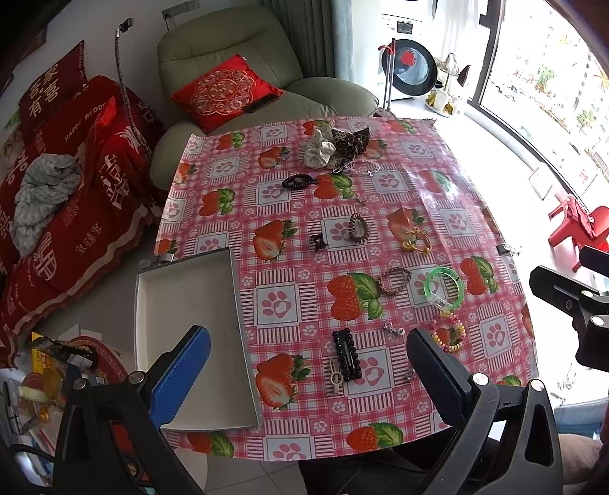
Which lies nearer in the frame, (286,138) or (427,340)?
(427,340)

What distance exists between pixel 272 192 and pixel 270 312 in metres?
0.258

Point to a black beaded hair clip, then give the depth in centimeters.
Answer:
(346, 354), 32.1 centimeters

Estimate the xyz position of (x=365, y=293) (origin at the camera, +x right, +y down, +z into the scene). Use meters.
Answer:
(0.094, 0.054, 0.368)

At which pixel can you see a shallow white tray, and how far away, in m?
(182, 289), 0.388 m

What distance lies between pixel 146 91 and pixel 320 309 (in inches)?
68.58

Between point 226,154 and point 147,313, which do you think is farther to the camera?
point 226,154

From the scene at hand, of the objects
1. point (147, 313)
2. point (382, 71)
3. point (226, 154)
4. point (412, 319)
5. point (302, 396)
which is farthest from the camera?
point (382, 71)

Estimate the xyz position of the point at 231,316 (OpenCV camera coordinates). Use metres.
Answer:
(-0.123, 0.092, 0.361)

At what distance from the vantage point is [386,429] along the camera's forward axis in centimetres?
26.6

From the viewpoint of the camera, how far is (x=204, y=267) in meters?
0.402

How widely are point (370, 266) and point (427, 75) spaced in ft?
5.707

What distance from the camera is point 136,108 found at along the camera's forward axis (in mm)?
925

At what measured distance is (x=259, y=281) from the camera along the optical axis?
393 mm

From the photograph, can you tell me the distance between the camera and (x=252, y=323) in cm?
35.9

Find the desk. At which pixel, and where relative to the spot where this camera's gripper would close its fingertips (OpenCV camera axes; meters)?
[437,198], offset (0.290, -0.172, 0.321)

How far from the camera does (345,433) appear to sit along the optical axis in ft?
0.887

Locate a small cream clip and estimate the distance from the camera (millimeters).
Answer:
(335, 376), 311 millimeters

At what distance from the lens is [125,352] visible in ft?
2.025

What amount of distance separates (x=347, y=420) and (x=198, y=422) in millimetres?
234

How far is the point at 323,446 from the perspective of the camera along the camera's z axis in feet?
0.861
